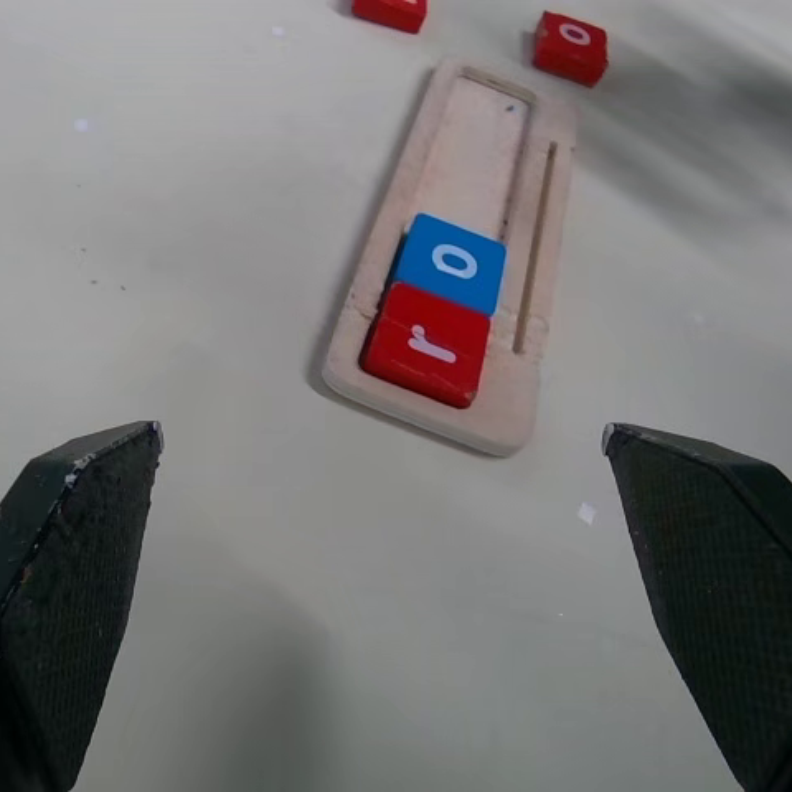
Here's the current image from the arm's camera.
[request] Planning a pinch grasp on the blue block at (451, 263): how wide is it? Tell me briefly.
[reply] Around 3.1 cm across.
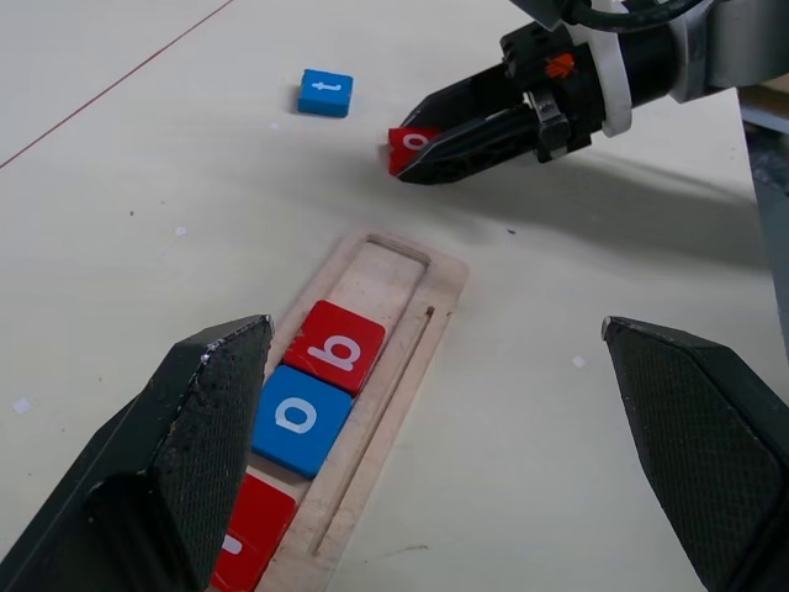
[request] Planning a pinch grasp on the red block at (335, 348): how wide is it? Tell me briefly.
[reply] Around 3.1 cm across.
